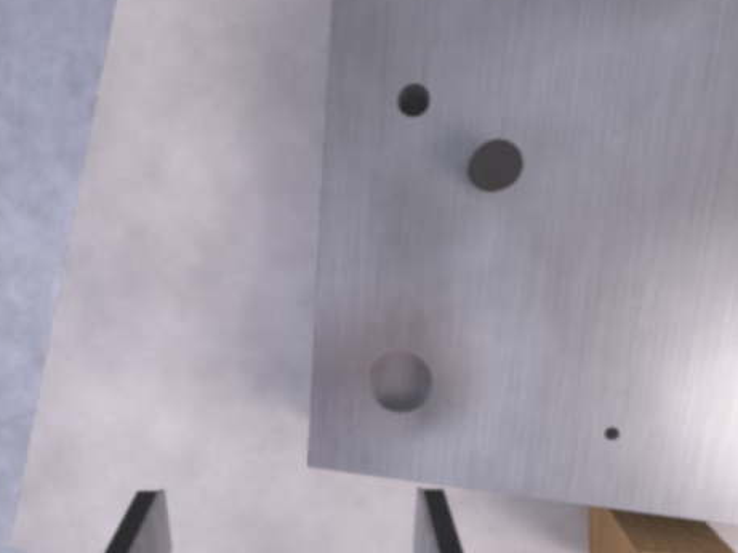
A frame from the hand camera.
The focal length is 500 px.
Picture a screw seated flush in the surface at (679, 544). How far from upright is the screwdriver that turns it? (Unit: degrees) 90
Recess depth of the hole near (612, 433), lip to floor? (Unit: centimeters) 0.4
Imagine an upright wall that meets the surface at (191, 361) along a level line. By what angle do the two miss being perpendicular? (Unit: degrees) 0
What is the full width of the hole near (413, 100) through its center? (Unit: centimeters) 1.0
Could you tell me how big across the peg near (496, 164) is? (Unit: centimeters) 1.4
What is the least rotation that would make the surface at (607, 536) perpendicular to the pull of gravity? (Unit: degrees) 90
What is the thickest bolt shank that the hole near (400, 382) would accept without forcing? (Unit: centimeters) 2.1
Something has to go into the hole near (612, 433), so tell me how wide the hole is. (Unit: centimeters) 0.4
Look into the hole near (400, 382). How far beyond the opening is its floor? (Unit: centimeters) 0.6
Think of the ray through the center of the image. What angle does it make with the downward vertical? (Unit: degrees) 8
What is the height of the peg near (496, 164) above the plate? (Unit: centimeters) 1.0
